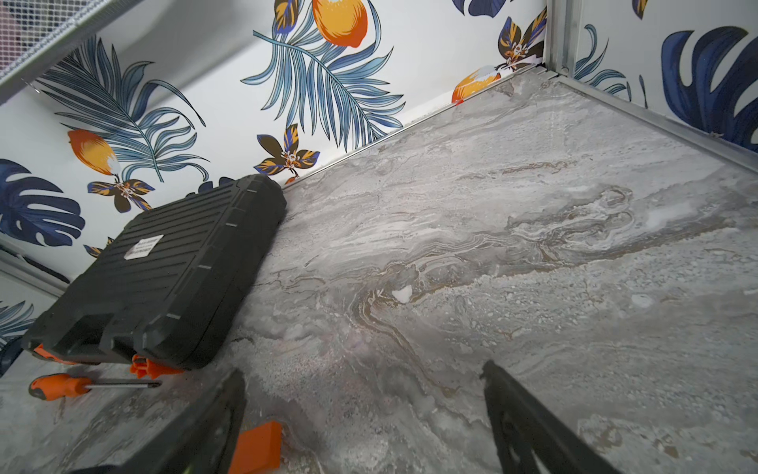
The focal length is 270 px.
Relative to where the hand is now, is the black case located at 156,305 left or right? Going by the photo, left.
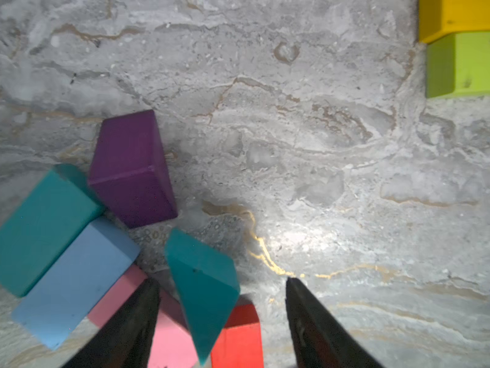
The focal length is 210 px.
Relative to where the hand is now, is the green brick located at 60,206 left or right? Going by the photo, left.
